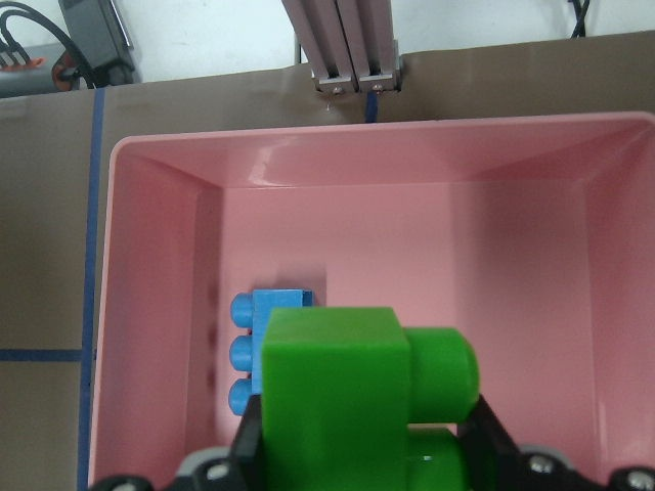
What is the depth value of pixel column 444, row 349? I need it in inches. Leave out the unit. 5.3
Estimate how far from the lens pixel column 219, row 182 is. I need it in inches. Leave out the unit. 15.0
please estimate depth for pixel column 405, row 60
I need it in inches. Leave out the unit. 15.0
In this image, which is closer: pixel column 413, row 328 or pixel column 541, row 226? pixel column 413, row 328
